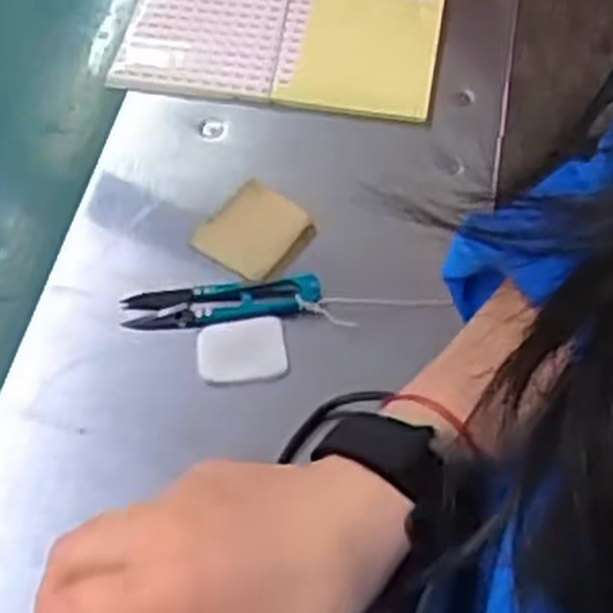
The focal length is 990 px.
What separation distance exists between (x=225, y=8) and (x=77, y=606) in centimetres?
44.9

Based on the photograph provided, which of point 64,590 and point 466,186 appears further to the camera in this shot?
point 466,186

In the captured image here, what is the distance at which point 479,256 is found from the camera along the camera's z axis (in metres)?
0.451

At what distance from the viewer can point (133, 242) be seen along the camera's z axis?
0.567m

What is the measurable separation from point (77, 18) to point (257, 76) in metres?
0.172

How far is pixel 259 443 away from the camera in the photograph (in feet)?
1.677

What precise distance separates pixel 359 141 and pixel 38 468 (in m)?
0.273

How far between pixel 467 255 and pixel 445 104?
0.687ft

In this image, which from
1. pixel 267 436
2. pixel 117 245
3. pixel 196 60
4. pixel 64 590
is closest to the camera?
pixel 64 590

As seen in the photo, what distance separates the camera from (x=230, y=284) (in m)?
0.552

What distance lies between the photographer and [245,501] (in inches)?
14.80

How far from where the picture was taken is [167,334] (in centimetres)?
53.9

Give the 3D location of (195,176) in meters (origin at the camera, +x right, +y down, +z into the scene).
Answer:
(-0.068, -0.079, 0.598)

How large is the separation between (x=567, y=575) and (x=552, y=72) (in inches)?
54.15

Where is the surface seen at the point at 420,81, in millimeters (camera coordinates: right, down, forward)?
(74, -146, 639)

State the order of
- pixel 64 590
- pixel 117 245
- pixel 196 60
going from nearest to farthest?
pixel 64 590 → pixel 117 245 → pixel 196 60

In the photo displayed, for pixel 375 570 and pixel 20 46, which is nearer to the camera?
pixel 375 570

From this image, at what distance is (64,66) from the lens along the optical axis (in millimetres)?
696

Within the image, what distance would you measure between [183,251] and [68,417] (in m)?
0.118

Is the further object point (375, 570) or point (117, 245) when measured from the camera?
point (117, 245)

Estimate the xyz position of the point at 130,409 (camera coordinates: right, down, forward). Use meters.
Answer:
(-0.091, 0.053, 0.516)

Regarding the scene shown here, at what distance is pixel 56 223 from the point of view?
0.617 meters

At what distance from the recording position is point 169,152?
604mm
